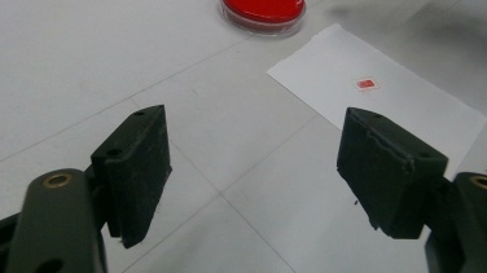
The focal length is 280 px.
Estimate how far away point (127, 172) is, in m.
0.073
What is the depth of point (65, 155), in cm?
15.9
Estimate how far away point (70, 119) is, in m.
0.173
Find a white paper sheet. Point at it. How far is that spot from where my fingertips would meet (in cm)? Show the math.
Where the fingertips would meet: pixel (248, 140), depth ≈ 10.8 cm
White paper sheet: pixel (337, 62), depth ≈ 23.6 cm
Forward = object depth − fingertip depth = 23.6 − 10.8 = 12.8 cm
Right of the fingertips ≈ 8.1 cm
Down from the fingertips ≈ -7.2 cm
Distance = √(forward² + right² + down²) = √(12.8² + 8.1² + (-7.2)²) = 16.8 cm
